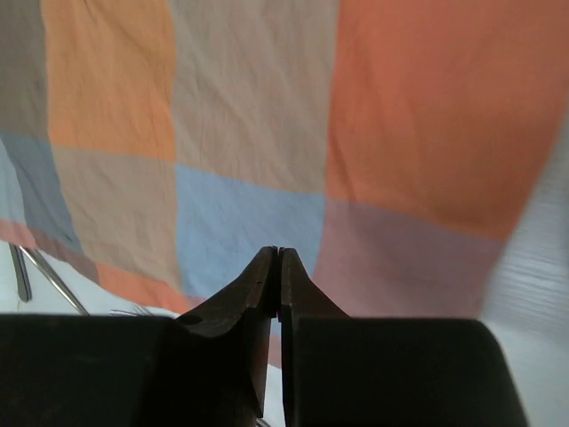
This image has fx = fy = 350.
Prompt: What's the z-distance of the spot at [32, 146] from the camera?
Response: 294 mm

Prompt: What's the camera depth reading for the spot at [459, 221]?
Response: 163 mm

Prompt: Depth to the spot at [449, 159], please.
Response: 155 mm

